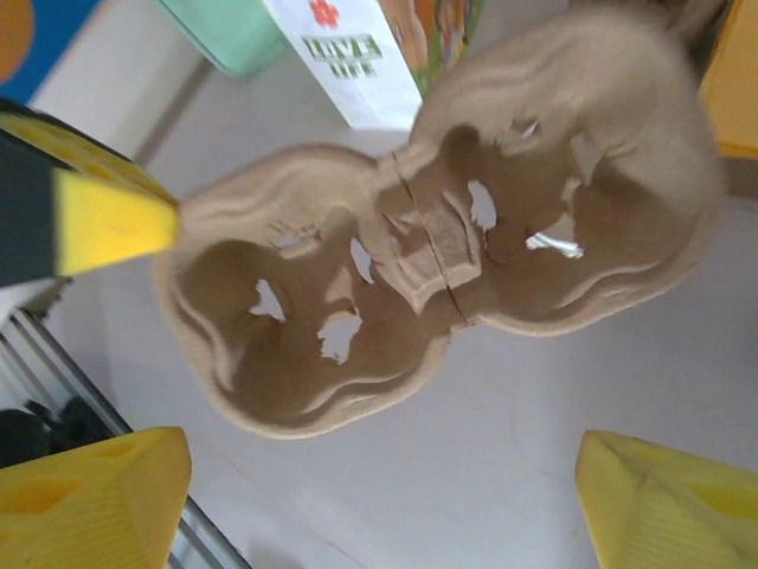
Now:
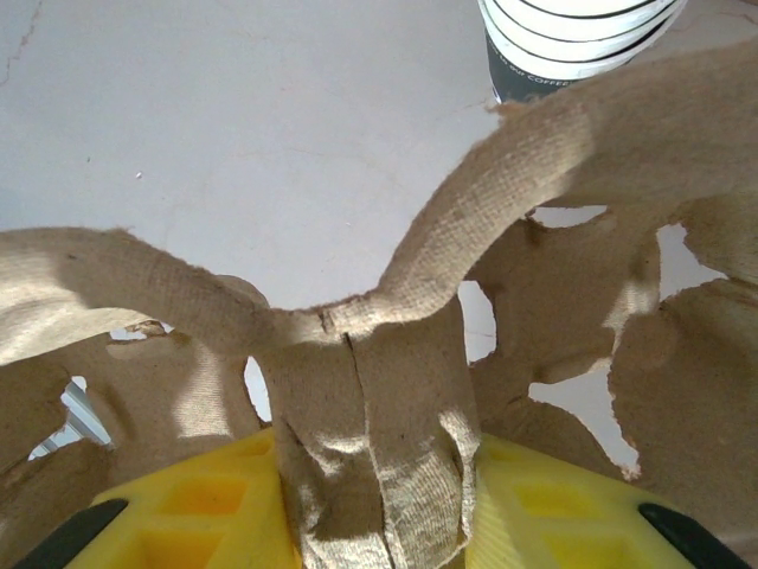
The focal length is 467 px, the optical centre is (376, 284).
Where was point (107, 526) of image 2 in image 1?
on the gripper
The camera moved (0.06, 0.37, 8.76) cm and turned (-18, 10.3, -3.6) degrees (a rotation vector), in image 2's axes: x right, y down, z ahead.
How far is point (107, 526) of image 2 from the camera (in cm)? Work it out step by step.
Match in image 1: it moves with the camera, so can't triangulate
Depth: about 5.8 cm
